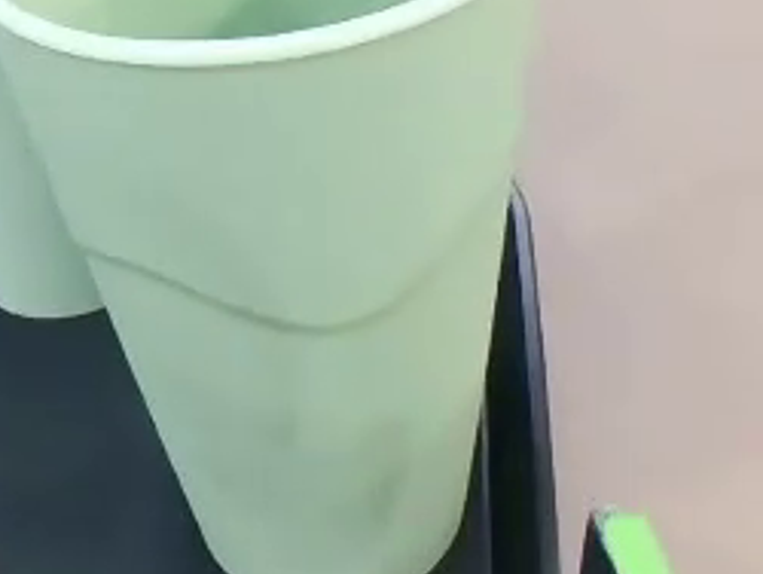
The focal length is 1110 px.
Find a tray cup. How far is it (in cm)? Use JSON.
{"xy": [257, 1], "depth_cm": 21.3}
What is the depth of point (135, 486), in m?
0.273
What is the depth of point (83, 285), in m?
0.314
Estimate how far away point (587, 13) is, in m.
0.413
